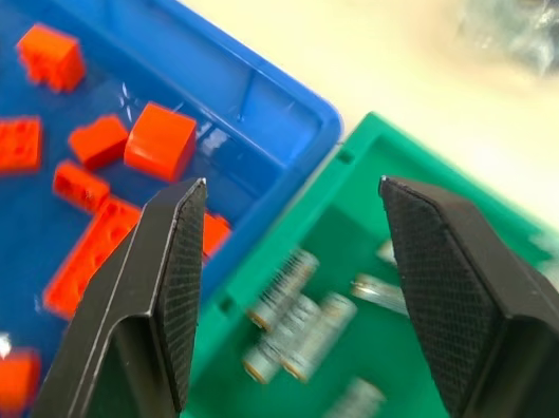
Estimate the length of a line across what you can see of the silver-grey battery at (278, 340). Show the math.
Real size ≈ 4.7 cm
Edge pixels: (252, 376), (309, 299)
Size in the image = sqrt((309 - 252)^2 + (376 - 299)^2) = 96 px
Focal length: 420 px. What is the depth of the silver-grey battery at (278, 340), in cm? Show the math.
Distance = focal length * real size / size in the image = 420 * 4.7 / 96 = 20.6 cm
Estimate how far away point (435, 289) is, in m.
0.073
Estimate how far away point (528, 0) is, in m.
0.318
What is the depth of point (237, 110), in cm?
25.6
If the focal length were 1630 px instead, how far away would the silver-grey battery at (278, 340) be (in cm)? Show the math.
Distance = focal length * real size / size in the image = 1630 * 4.7 / 96 = 79.8 cm
